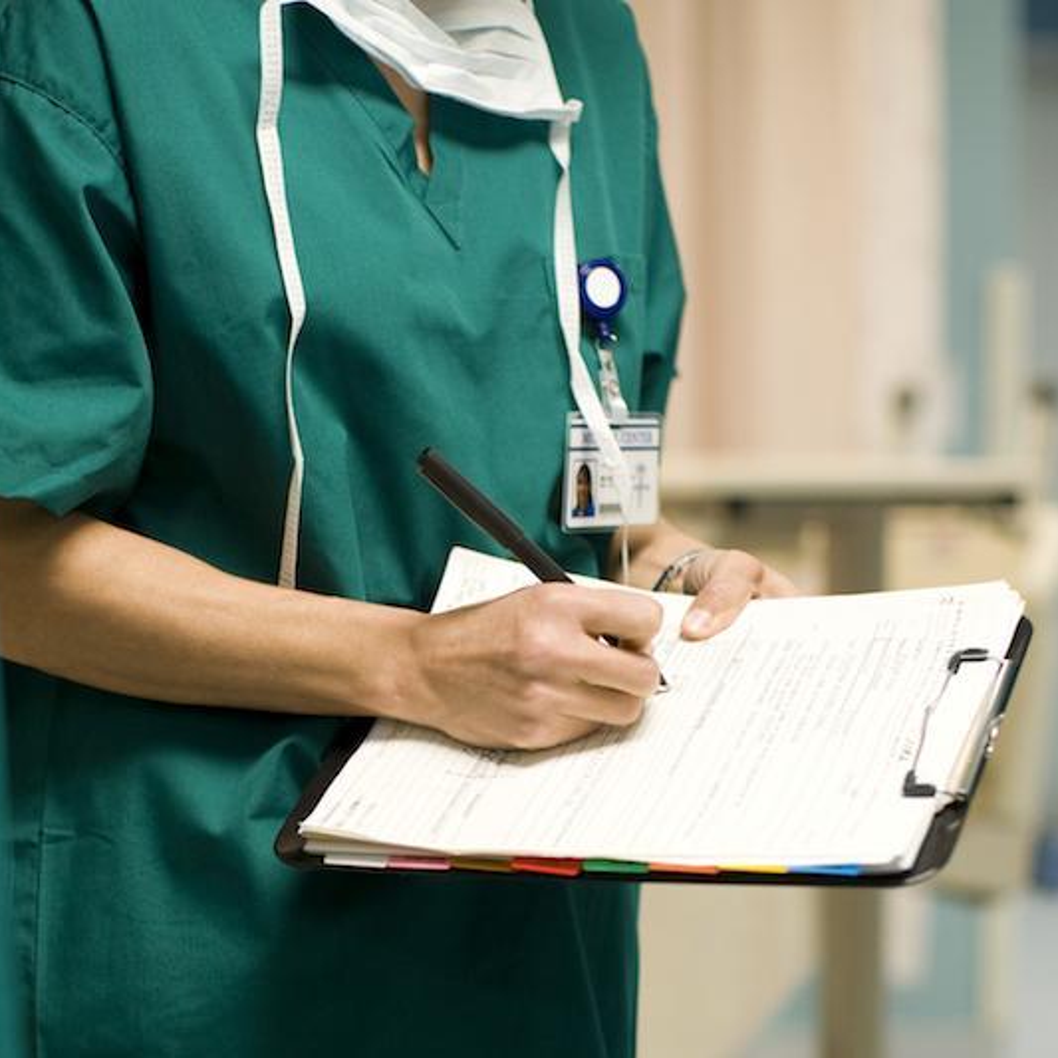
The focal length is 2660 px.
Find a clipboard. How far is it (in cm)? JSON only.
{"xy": [634, 874], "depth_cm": 104.7}
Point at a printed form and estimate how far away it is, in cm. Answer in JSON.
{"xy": [707, 741], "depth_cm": 114.7}
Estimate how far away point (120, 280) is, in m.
1.179
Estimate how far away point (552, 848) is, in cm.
106.5
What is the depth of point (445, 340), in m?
1.228
